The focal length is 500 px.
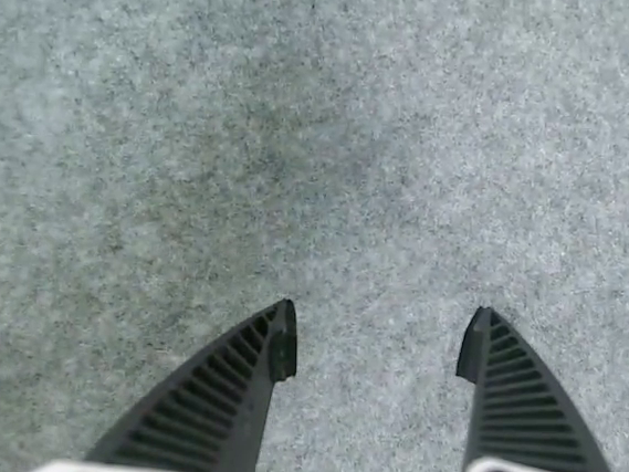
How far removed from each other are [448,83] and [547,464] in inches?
7.68

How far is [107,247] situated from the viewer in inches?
7.93

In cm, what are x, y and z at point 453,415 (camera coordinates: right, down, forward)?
(6.1, 7.9, 22.1)

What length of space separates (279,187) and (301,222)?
0.018 metres

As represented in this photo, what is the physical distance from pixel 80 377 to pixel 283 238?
9.5 centimetres

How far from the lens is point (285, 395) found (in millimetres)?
209

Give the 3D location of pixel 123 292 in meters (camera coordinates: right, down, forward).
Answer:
(-0.076, 0.022, 0.200)

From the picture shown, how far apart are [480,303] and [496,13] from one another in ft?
0.462

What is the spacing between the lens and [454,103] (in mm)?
239

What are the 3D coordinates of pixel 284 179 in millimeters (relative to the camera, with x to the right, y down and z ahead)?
(-13, -25, 218)

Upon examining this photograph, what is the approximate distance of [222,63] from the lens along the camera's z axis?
0.217 metres

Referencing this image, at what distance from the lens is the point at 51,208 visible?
19.9cm

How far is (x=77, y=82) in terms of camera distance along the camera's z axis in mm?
205

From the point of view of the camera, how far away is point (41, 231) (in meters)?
0.198

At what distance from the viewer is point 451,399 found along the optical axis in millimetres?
222

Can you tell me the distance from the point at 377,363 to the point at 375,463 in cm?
4.1

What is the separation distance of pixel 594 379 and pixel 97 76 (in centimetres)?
26.2

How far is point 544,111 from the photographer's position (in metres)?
0.250
